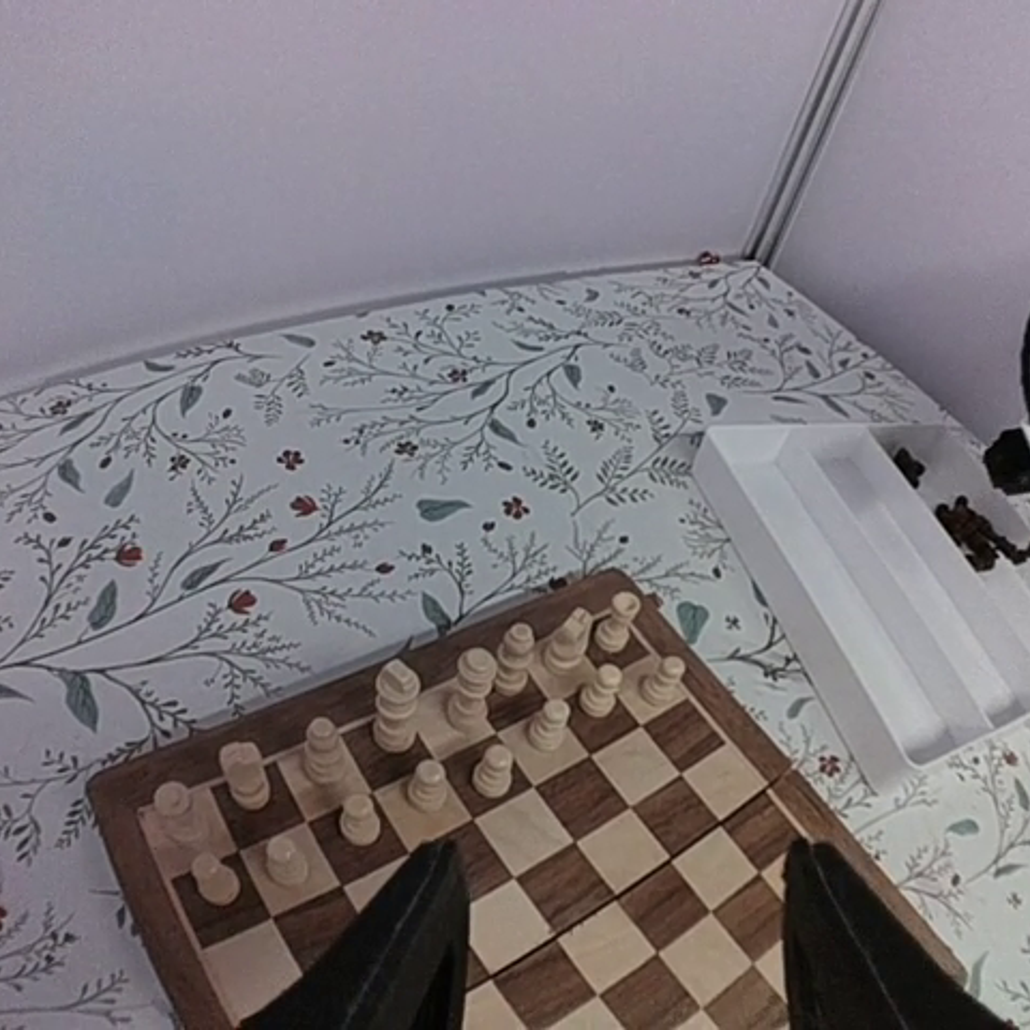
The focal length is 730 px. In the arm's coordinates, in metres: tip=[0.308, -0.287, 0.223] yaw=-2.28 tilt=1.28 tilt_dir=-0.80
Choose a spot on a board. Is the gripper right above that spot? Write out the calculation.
Board: at (625, 859)
Spot straight below the gripper: (463, 1019)
Error right in the picture ≈ 0.059 m
Error up in the picture ≈ 0.071 m
Picture right, in the arm's axes = (cos(yaw), sin(yaw)) = (cos(-2.28), sin(-2.28)) = (-0.651, -0.759)
Picture up, in the arm's axes = (-sin(yaw), cos(yaw)) = (0.759, -0.651)
Move = error right · picture right + error up · picture up = 0.059 · (-0.651, -0.759) + 0.071 · (0.759, -0.651) = (0.015, -0.091) m
Goal = tip + move = (0.308, -0.287) + (0.015, -0.091) = (0.323, -0.378) m
Distance to move = √(0.015² + (-0.091)²) = 0.092 m
Lined up (within 0.02 m)? 0.092 ≥ 0.02, so no
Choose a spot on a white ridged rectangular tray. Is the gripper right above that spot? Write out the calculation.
White ridged rectangular tray: at (925, 653)
Spot straight below the gripper: (463, 1019)
Error right in the picture ≈ 0.254 m
Error up in the picture ≈ 0.214 m
Picture right, in the arm's axes = (cos(yaw), sin(yaw)) = (cos(-2.28), sin(-2.28)) = (-0.651, -0.759)
Picture up, in the arm's axes = (-sin(yaw), cos(yaw)) = (0.759, -0.651)
Move = error right · picture right + error up · picture up = 0.254 · (-0.651, -0.759) + 0.214 · (0.759, -0.651) = (-0.003, -0.332) m
Goal = tip + move = (0.308, -0.287) + (-0.003, -0.332) = (0.305, -0.619) m
Distance to move = √((-0.003)² + (-0.332)²) = 0.332 m
Lined up (within 0.02 m)? 0.332 ≥ 0.02, so no
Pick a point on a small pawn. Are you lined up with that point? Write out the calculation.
Small pawn: at (215, 880)
Spot straight below the gripper: (463, 1019)
Error right in the picture ≈ -0.099 m
Error up in the picture ≈ 0.029 m
Picture right, in the arm's axes = (cos(yaw), sin(yaw)) = (cos(-2.28), sin(-2.28)) = (-0.651, -0.759)
Picture up, in the arm's axes = (-sin(yaw), cos(yaw)) = (0.759, -0.651)
Move = error right · picture right + error up · picture up = -0.099 · (-0.651, -0.759) + 0.029 · (0.759, -0.651) = (0.086, 0.056) m
Goal = tip + move = (0.308, -0.287) + (0.086, 0.056) = (0.394, -0.231) m
Distance to move = √(0.086² + 0.056²) = 0.103 m
Lined up (within 0.02 m)? 0.103 ≥ 0.02, so no
